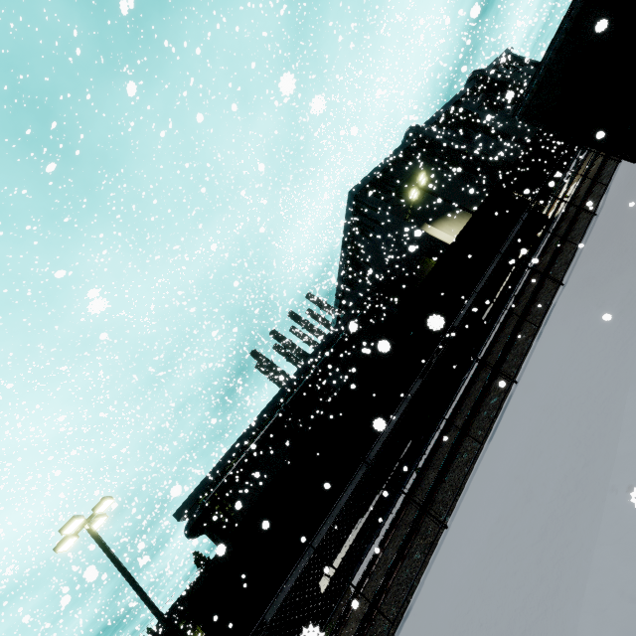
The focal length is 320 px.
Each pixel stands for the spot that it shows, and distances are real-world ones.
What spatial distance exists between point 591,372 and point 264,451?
27604 millimetres

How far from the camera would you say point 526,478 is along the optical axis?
5.45 meters

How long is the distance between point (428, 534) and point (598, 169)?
18004 mm

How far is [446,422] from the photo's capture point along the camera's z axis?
11.2m

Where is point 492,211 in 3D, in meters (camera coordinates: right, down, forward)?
(10.77, -6.60, 19.64)

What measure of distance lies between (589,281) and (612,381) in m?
4.48

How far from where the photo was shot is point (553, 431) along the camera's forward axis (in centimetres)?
568

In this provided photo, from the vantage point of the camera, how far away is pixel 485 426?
837 centimetres

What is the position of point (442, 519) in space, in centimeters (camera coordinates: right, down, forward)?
(284, 458, 723)

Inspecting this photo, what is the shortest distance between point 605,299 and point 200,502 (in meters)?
30.3

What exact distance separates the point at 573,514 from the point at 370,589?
6.39 metres

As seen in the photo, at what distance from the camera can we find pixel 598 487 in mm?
4324

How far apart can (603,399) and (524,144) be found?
42.5 m

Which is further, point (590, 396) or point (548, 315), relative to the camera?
point (548, 315)

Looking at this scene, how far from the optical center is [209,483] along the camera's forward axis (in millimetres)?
26859

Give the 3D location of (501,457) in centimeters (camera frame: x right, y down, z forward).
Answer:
(385, 293, 668)

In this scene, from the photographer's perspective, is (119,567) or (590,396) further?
(119,567)

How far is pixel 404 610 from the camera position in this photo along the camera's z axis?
6262 millimetres

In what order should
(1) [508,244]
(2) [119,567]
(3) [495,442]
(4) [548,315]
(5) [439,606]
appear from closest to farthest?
(5) [439,606] < (3) [495,442] < (4) [548,315] < (2) [119,567] < (1) [508,244]

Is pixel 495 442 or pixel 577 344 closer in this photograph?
pixel 577 344

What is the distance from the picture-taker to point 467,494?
23.1ft

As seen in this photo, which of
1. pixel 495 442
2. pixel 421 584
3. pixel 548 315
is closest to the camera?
pixel 421 584

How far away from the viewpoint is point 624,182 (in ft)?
38.4
